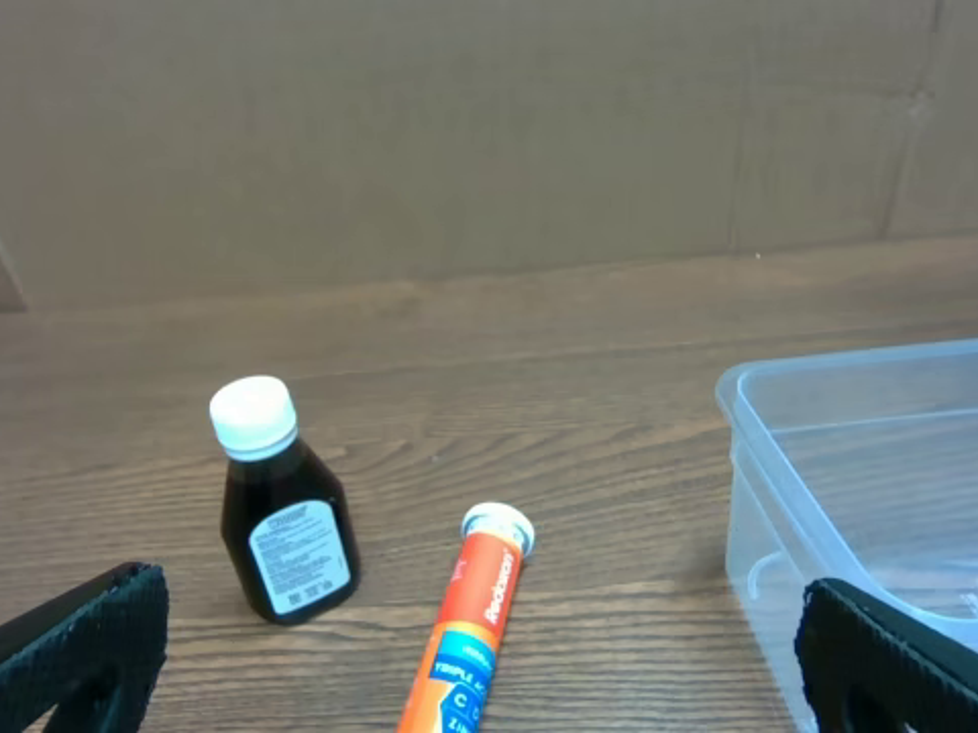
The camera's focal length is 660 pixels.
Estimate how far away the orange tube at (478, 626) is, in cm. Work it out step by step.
Physical size ≈ 2.6 cm
Endpoints: (439, 614), (503, 635)
Size in the image = √((503 − 439)² + (635 − 614)²) = 67 px
Depth = focal length × physical size ÷ size in the image = 660 × 2.6 ÷ 67 = 25.6 cm
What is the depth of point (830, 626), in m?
0.088
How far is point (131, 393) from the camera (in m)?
0.481
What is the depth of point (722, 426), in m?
0.391
